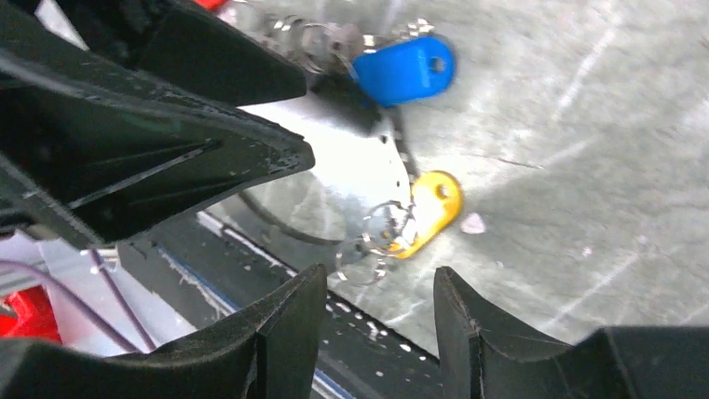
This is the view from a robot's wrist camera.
Considering only width, is the blue tag @ (406, 72) too wide to pass between fingers opened to 1 centimeter? Write 1 for yes and 0 for no.
1
In the image, should the blue tag @ (406, 72) move up or down to reach the yellow tag @ (436, 191)?
Down
